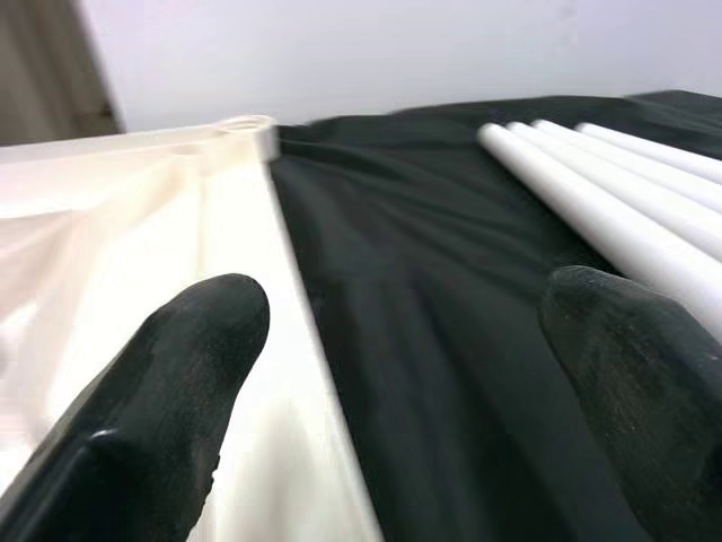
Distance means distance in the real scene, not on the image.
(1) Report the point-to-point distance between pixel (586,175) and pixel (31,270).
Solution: approximately 391 millimeters
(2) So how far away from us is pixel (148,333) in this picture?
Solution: approximately 69 millimeters
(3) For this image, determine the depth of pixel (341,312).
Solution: approximately 247 millimeters
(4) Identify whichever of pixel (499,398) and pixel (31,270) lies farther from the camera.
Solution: pixel (31,270)
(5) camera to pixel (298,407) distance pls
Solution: approximately 174 millimeters
